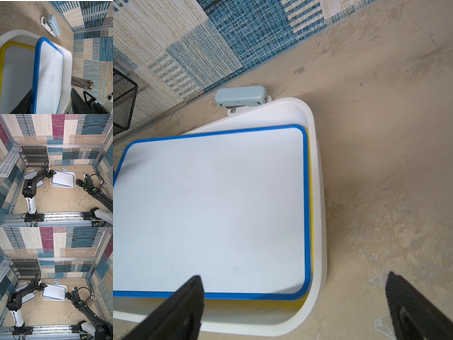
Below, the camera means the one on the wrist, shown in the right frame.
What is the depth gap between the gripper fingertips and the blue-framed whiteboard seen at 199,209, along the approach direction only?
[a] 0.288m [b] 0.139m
[b]
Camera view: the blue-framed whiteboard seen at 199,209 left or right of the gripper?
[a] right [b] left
[b]
